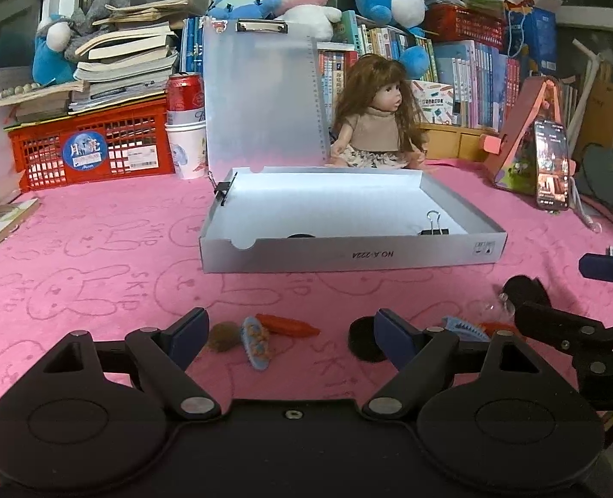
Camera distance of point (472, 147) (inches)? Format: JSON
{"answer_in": 26.7}
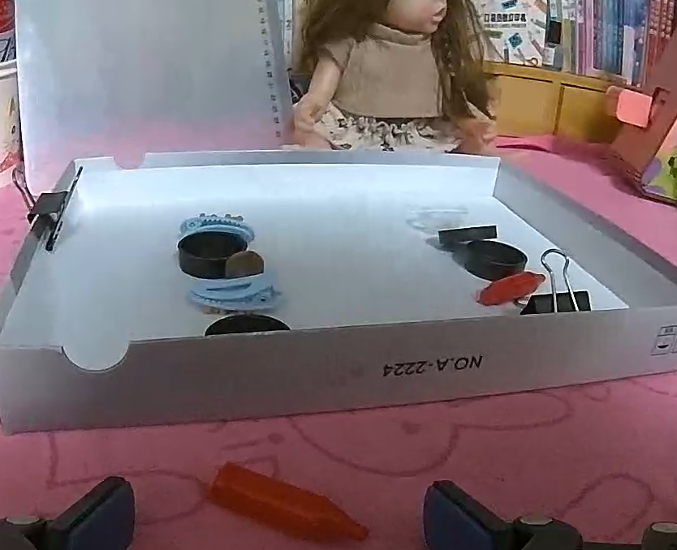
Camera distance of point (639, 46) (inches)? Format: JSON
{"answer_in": 28.9}
